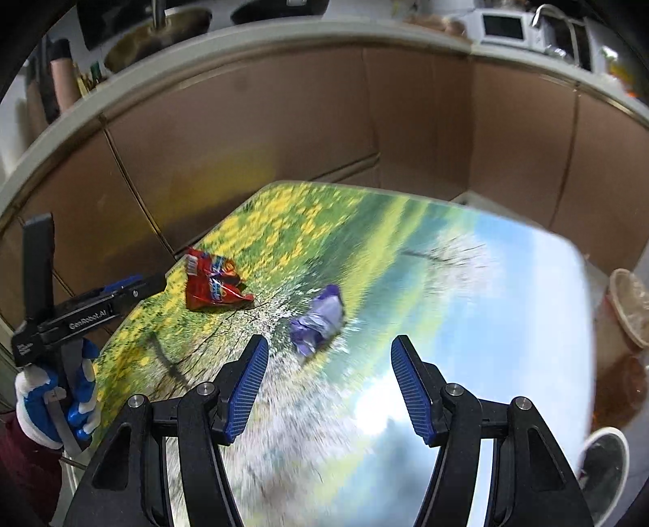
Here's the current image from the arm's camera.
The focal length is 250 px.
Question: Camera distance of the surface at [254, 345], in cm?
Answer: The surface at [254, 345] has a depth from the camera of 10.7 cm.

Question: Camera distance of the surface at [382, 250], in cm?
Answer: The surface at [382, 250] has a depth from the camera of 29.5 cm.

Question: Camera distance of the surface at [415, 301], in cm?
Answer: The surface at [415, 301] has a depth from the camera of 23.7 cm.

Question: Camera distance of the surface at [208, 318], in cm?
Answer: The surface at [208, 318] has a depth from the camera of 27.2 cm.

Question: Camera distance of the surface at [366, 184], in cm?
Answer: The surface at [366, 184] has a depth from the camera of 65.4 cm.

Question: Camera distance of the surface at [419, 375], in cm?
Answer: The surface at [419, 375] has a depth from the camera of 8.5 cm.

